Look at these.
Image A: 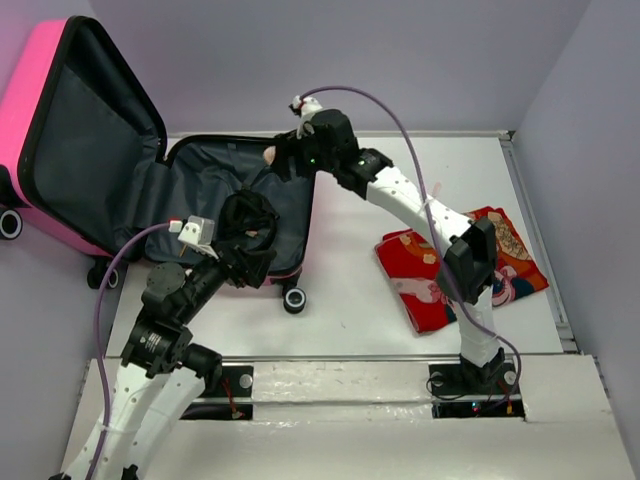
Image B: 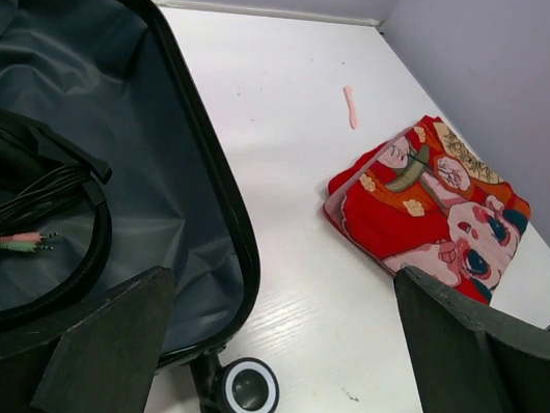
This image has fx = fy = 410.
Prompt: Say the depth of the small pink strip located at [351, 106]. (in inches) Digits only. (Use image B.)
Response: 27.9

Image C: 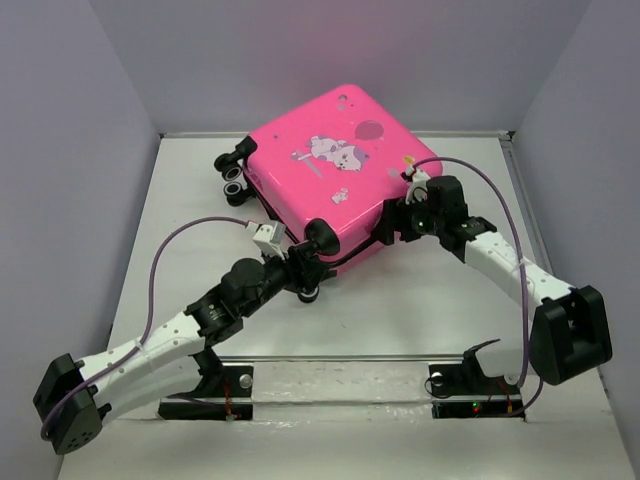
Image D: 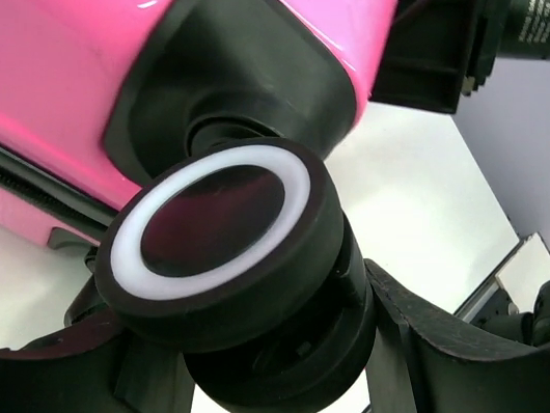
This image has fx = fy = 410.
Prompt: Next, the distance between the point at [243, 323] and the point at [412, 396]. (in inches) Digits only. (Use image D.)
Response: 1.4

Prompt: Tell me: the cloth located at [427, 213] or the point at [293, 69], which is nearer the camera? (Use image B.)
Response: cloth located at [427, 213]

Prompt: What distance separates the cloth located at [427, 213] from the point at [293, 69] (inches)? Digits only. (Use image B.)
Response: 13.1

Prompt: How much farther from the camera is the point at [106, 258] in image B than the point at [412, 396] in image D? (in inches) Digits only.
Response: 10.7

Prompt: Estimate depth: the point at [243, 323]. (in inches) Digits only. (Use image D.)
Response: 3.1

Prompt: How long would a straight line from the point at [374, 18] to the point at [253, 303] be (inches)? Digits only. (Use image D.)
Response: 6.0

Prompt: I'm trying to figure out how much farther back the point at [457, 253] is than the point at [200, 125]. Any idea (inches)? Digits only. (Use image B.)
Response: 7.0

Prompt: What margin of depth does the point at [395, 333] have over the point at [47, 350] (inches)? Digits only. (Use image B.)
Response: 15.6

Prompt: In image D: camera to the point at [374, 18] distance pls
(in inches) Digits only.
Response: 7.1

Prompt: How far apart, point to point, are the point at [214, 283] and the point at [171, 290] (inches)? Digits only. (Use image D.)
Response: 0.3

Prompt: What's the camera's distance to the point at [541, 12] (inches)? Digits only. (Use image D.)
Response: 8.8

